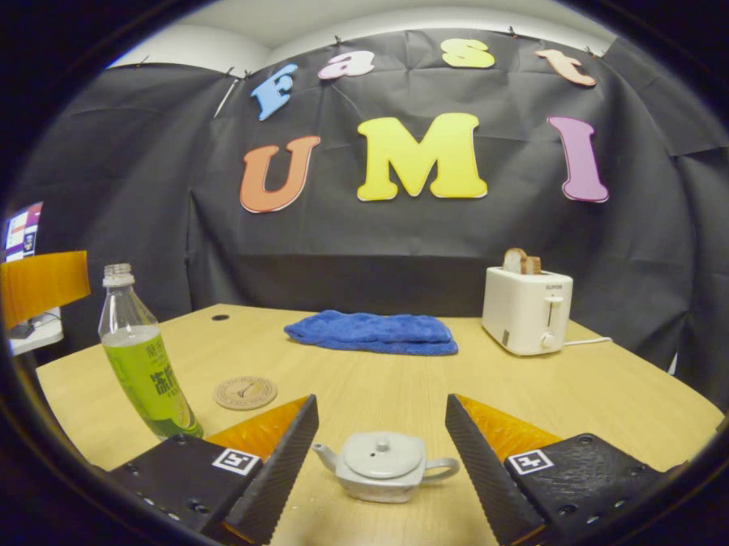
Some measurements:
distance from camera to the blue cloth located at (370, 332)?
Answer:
roughly 20.7 in
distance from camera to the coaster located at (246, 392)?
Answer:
roughly 11.8 in
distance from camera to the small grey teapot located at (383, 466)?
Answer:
roughly 4.7 in
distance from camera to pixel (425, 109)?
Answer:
roughly 24.0 in
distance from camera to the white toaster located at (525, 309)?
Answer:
roughly 14.8 in
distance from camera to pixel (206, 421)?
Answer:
roughly 8.6 in
